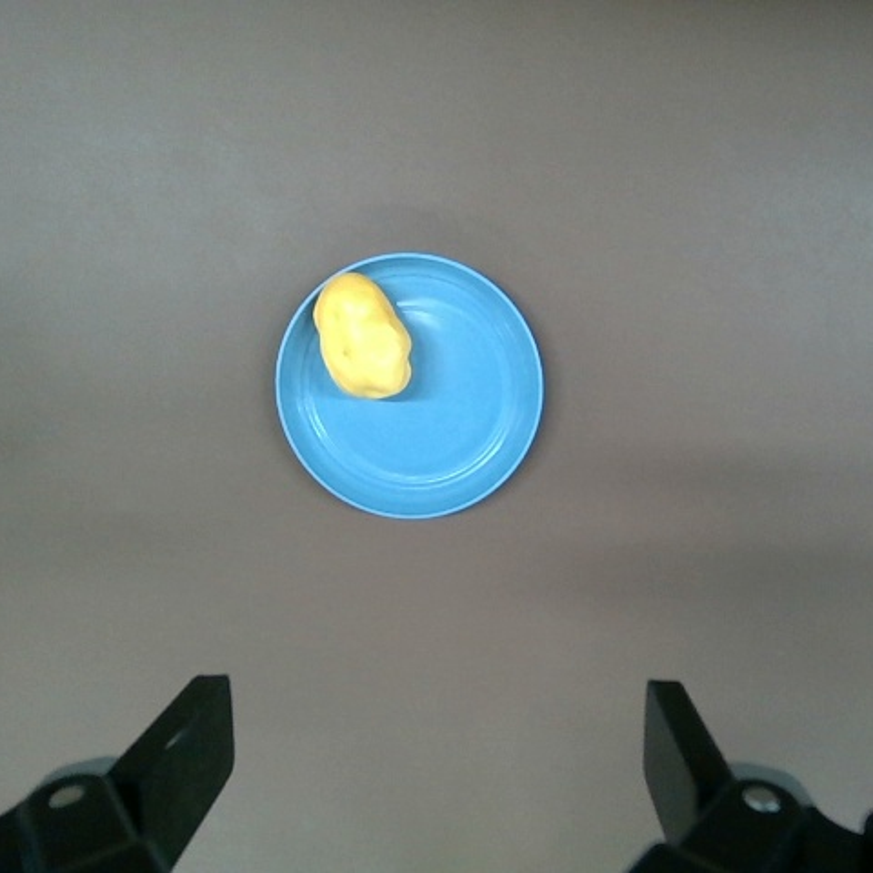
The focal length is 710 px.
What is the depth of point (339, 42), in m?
0.502
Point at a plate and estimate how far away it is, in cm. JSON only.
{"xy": [451, 437], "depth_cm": 54.0}
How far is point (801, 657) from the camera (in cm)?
57.8
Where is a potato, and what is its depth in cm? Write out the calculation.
Pixel: (362, 337)
Edge pixels: (331, 278), (390, 395)
Apparent size = sqrt((390 - 331)**2 + (395 - 278)**2) = 131 px
Actual size ~ 9.1 cm
Depth = focal length * actual size / apparent size = 710 * 9.1 / 131 = 49.3 cm
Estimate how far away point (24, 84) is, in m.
0.504
